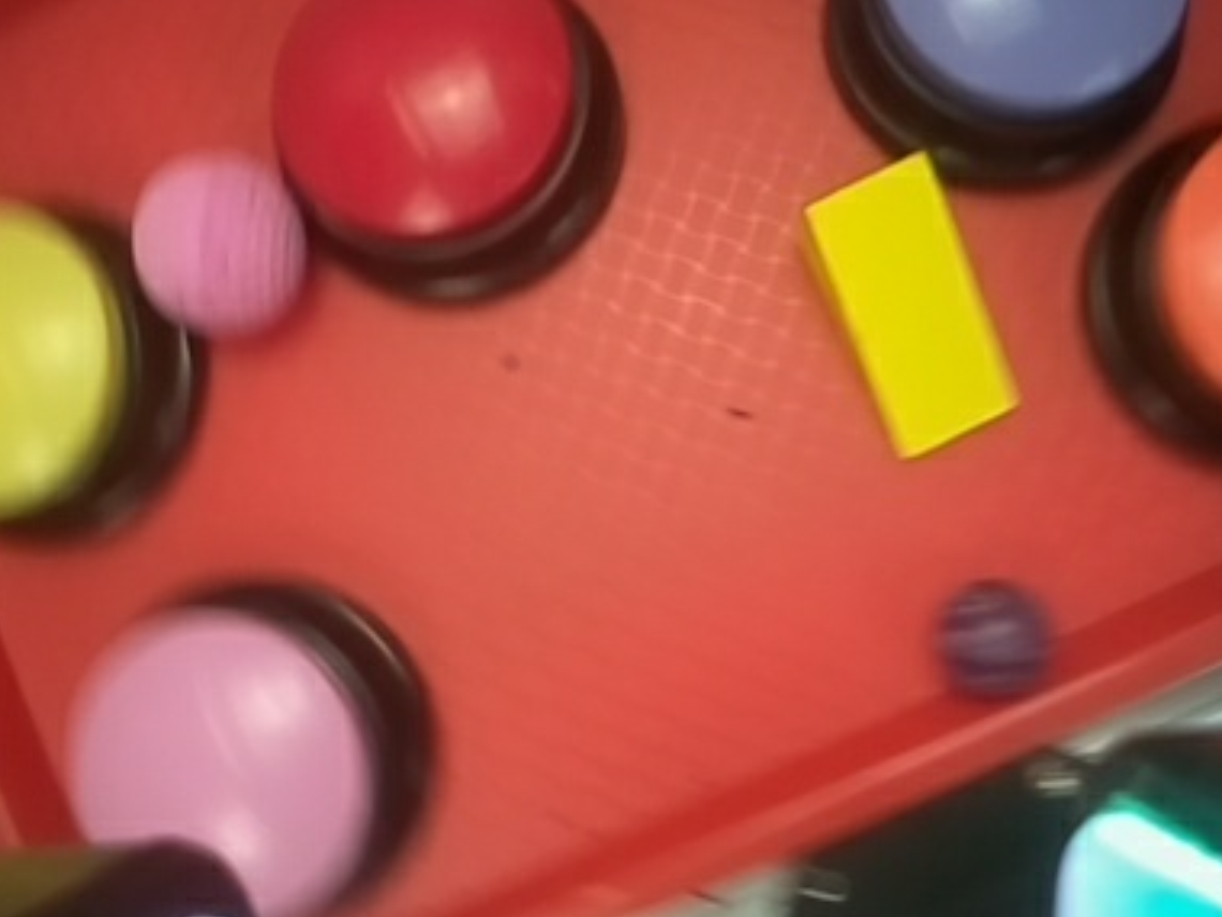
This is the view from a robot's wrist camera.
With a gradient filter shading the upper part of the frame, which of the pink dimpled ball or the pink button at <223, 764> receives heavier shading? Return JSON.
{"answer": "the pink dimpled ball"}
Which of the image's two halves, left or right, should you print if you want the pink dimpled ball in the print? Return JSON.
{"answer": "left"}
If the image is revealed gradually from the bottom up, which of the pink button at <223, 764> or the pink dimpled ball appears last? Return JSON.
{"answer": "the pink dimpled ball"}
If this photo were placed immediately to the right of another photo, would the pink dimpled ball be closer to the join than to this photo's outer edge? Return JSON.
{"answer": "yes"}
